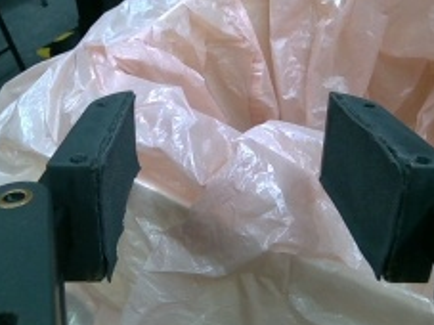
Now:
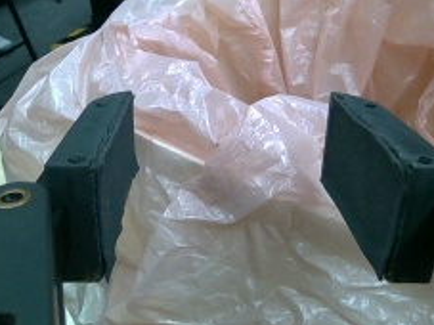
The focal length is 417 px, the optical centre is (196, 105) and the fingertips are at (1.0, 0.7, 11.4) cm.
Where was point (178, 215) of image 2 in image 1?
[161, 266]
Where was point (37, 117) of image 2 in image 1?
[6, 147]
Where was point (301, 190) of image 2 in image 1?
[299, 240]
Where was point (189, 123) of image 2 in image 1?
[172, 162]
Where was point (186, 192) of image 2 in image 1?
[170, 238]
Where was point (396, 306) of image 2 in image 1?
out of view
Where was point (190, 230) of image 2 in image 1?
[175, 283]
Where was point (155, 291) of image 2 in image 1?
out of view
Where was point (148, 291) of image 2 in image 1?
out of view
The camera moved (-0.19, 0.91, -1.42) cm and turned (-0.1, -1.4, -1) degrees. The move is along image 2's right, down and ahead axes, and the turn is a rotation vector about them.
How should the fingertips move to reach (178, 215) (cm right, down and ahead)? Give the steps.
In image 1: (161, 266)
Lens distortion: small
With the camera's turn undone = (161, 266) rotated by (0.1, 1.4, 1) degrees = (168, 264)
Parallax in y = 264 − 215 = 49 px
Pixels from centre = 264 − 105 = 159 px
Depth = (focal length × move down − pixels from centre × move ahead) ÷ parallax = (417 × 0.91 − 159 × (-1.42)) ÷ 49 = (379.47 − (-225.78)) ÷ 49 = 605.25 ÷ 49 = 12.4 cm
Right of the camera = (x − centre x) × depth ÷ focal length = (178 − 196) × 12.4 ÷ 417 = -0.5 cm
Down from the camera = (y − centre y) × depth ÷ focal length = (215 − 105) × 12.4 ÷ 417 = 3.3 cm
From the fingertips = (right, down, depth) − fingertips = (-0.5, 3.3, 12.4) − (1.0, 0.7, 11.4) = (-1.5, 2.6, 1.0) cm
Between the fingers? no
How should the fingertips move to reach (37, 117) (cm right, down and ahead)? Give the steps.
In image 1: (6, 147)
Lens distortion: small
With the camera's turn undone = (6, 147) rotated by (0.1, 1.4, 1) degrees = (18, 143)
Parallax in y = 143 − 117 = 26 px
Pixels from centre = 143 − 105 = 38 px
Depth = (focal length × move down − pixels from centre × move ahead) ÷ parallax = (417 × 0.91 − 38 × (-1.42)) ÷ 26 = (379.47 − (-53.96)) ÷ 26 = 433.43 ÷ 26 = 16.7 cm
Right of the camera = (x − centre x) × depth ÷ focal length = (37 − 196) × 16.7 ÷ 417 = -6.4 cm
Down from the camera = (y − centre y) × depth ÷ focal length = (117 − 105) × 16.7 ÷ 417 = 0.5 cm
From the fingertips = (right, down, depth) − fingertips = (-6.4, 0.5, 16.7) − (1.0, 0.7, 11.4) = (-7.4, -0.2, 5.3) cm
Between the fingers? no
